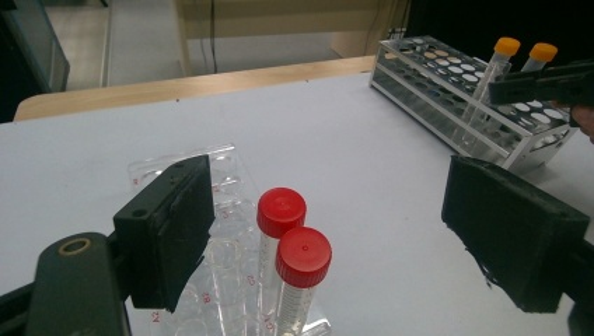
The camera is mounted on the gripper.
Horizontally in the image, the red cap at 304,252 is, relative to the metal rack at 426,74, to the left.
the depth move for the red cap at 304,252 to reach the metal rack at 426,74, relative to the camera, is farther
Considering only the image's vertical axis, the way the red cap at 304,252 lies from the orange cap at 542,52 is down.
the orange cap at 542,52 is the destination; in depth from the camera, the red cap at 304,252 goes farther
If the robot picked up the orange cap at 542,52, it would carry it to the metal rack at 426,74 by moving it to the left in the frame.
Vertical direction of the red cap at 304,252 from the metal rack at 426,74 in the frame: down
